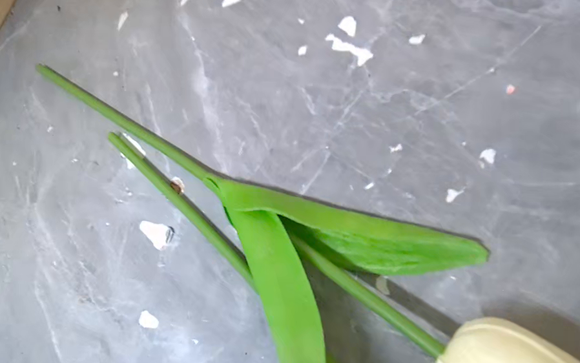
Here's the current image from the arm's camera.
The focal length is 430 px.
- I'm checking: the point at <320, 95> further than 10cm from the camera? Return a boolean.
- True
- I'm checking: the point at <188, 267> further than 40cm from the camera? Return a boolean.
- False
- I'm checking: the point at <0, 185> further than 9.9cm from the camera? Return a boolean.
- True
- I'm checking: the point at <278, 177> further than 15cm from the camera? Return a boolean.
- True
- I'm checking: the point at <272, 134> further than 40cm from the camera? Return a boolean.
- False
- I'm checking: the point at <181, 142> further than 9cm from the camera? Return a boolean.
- True
